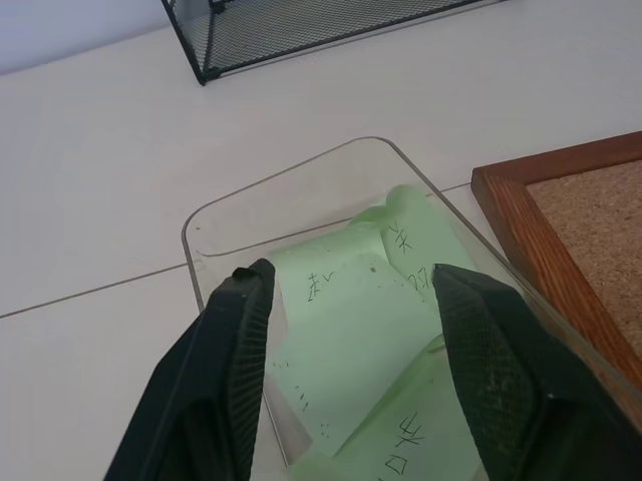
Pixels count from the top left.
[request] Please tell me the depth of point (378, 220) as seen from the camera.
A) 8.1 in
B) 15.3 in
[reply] A) 8.1 in
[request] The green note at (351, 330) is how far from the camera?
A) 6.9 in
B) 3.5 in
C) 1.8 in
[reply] A) 6.9 in
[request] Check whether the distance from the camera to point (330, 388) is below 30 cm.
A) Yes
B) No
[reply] A) Yes
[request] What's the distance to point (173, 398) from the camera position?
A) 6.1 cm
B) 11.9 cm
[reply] A) 6.1 cm
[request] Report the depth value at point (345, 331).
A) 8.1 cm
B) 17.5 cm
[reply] B) 17.5 cm
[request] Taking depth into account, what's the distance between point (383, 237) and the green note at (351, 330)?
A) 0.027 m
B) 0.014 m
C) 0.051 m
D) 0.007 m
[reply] C) 0.051 m
